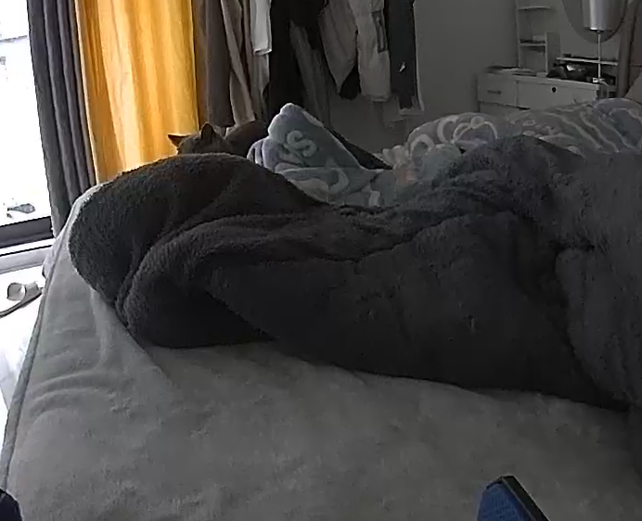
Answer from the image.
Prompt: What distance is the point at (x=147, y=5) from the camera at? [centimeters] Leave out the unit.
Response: 194.1

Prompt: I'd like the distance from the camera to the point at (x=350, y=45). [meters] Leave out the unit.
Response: 2.163

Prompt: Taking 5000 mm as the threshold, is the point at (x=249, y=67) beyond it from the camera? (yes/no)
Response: No.

